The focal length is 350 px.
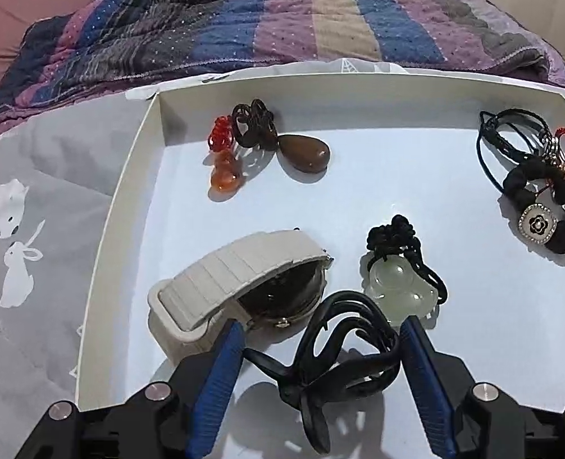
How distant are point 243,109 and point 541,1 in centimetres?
256.5

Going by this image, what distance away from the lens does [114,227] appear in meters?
0.16

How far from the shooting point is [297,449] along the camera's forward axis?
0.12 metres

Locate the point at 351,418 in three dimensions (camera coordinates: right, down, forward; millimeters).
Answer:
(27, 77, 124)

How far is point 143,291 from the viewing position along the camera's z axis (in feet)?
0.55

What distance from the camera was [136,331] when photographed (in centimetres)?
15.3

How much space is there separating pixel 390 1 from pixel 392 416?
1.32 metres

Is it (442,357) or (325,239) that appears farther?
(325,239)

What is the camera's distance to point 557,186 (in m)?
0.17

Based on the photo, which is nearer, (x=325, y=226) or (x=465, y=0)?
(x=325, y=226)

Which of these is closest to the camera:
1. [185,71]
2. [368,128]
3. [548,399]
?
[548,399]

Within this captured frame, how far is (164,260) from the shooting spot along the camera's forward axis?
0.18 m

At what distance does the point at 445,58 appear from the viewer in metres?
0.74

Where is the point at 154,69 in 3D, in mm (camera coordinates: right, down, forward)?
(-353, -429, 824)

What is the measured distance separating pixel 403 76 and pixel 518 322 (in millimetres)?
177

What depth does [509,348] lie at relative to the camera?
0.435 feet

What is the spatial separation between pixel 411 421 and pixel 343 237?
9.7cm

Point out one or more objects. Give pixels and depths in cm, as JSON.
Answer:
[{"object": "jade pendant", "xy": [399, 290], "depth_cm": 14.5}, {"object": "white tray", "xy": [123, 197], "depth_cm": 16.9}, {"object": "white-strapped watch", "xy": [230, 281], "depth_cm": 12.2}, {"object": "striped quilt", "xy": [264, 12], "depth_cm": 97.9}]
